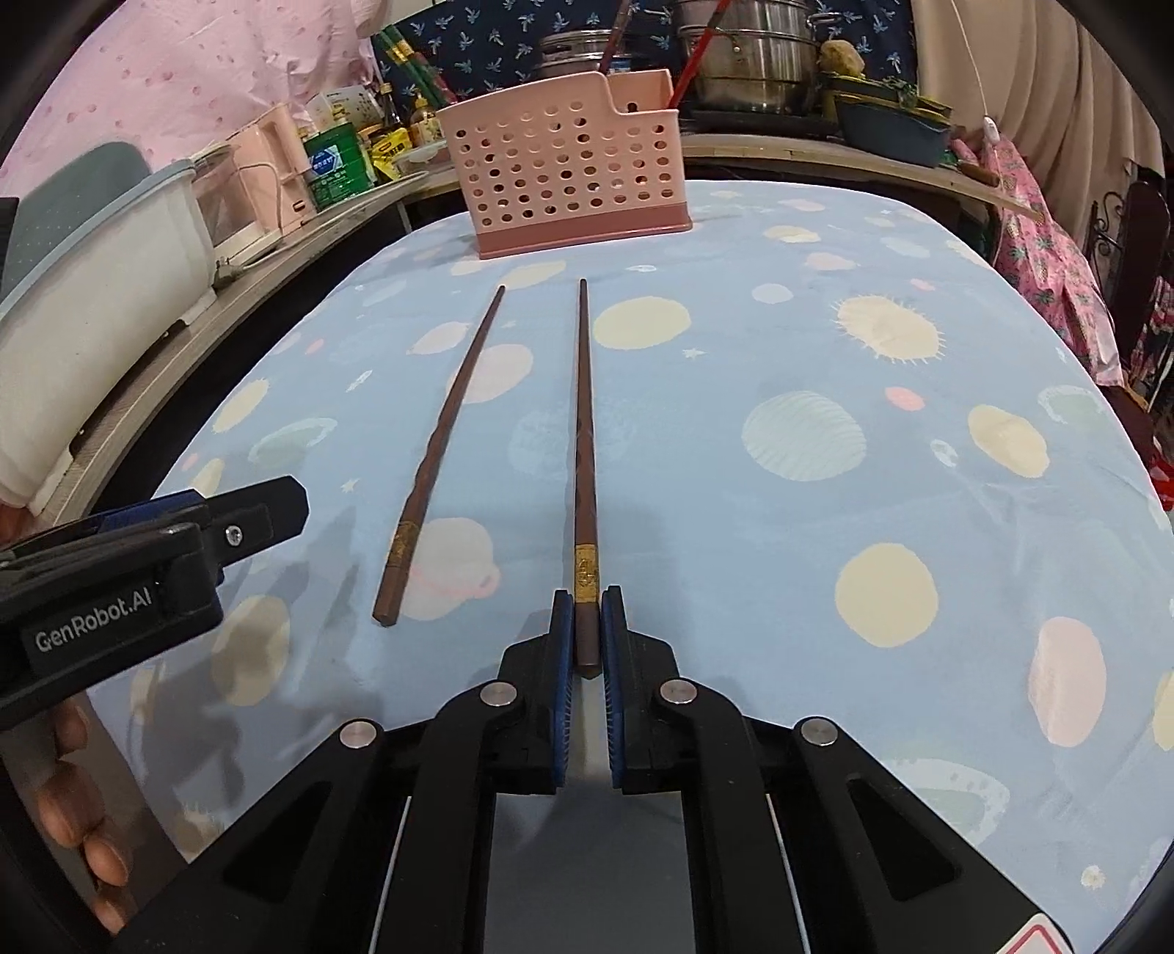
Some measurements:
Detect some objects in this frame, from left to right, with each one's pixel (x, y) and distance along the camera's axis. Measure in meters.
- yellow packet: [383, 153], 0.753 m
- pink perforated plastic basket: [563, 161], 0.282 m

